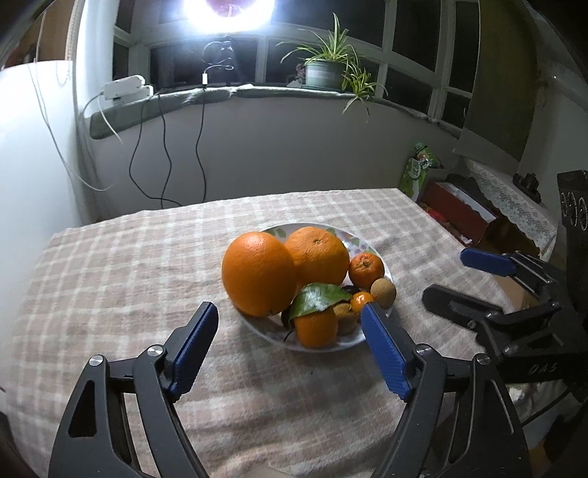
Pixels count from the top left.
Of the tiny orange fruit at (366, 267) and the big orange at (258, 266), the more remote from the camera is the tiny orange fruit.
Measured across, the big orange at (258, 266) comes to 5.9 centimetres.
